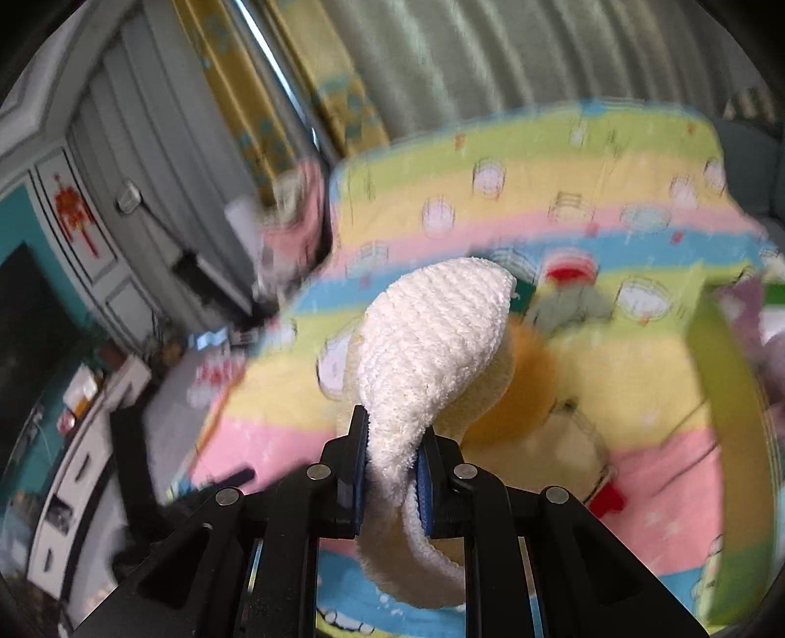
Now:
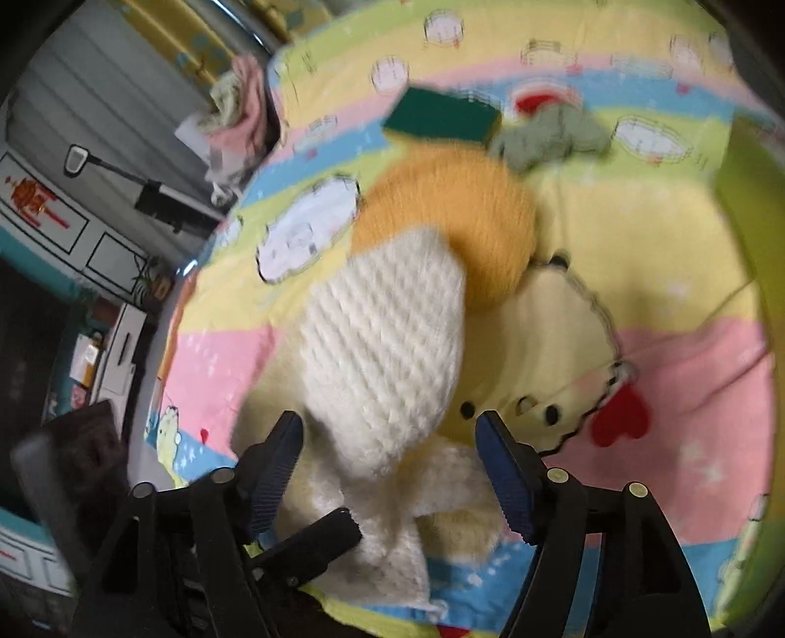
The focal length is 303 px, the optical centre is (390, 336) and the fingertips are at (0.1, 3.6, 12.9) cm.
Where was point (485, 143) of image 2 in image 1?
[522, 314]
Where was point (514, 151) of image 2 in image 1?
[545, 322]
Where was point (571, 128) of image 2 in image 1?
[587, 302]
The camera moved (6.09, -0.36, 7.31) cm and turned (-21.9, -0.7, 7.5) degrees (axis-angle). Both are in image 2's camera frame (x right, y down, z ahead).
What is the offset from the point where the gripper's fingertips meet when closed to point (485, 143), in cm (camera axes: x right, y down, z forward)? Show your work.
Same point in image 1: (522, 314)
Lens distortion: too large to triangulate
Estimated depth ≈ 19.6 cm
Right of the camera ≈ 7.6 cm
Down from the camera ≈ -15.2 cm
From the fingertips = (right, down, depth) - fingertips = (7.6, -15.2, 19.6) - (0.1, 3.6, 12.9) = (7.5, -18.8, 6.7) cm
Would closing now pinch that exact spot? no
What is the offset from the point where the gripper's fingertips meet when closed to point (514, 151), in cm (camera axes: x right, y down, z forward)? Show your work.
Same point in image 1: (545, 322)
Lens distortion: too large to triangulate
Estimated depth ≈ 17.9 cm
Right of the camera ≈ 9.2 cm
Down from the camera ≈ -13.6 cm
From the fingertips = (right, down, depth) - fingertips = (9.2, -13.6, 17.9) - (0.1, 3.6, 12.9) = (9.1, -17.2, 5.0) cm
Would closing now pinch that exact spot? no
